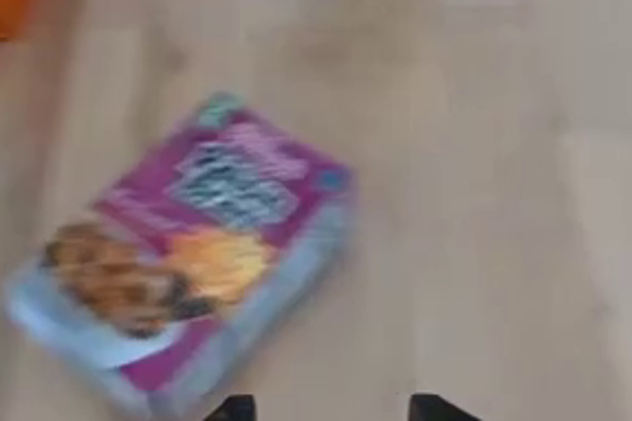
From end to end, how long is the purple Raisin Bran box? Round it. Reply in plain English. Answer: About 12 centimeters, I think.
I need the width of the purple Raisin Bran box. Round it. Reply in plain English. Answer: Just about 8 centimeters.
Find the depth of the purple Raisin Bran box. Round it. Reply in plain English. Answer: It's roughly 25 centimeters from the lens.
